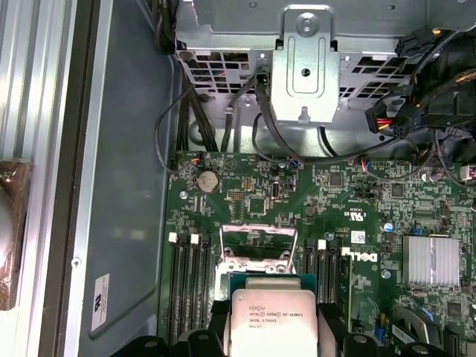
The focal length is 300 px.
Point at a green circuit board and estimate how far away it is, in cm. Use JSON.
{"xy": [331, 201], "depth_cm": 28.1}
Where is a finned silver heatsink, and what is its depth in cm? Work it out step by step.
Position in the image: (430, 256)
Endpoints: (403, 260), (459, 261)
Size in pixels = sqrt((459 - 403)^2 + (261 - 260)^2) = 56 px
Actual size: about 5.0 cm
Depth = focal length * actual size / size in pixels = 300 * 5.0 / 56 = 26.8 cm
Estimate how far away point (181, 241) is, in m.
0.273
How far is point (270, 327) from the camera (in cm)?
14.2
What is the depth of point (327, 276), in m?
0.272
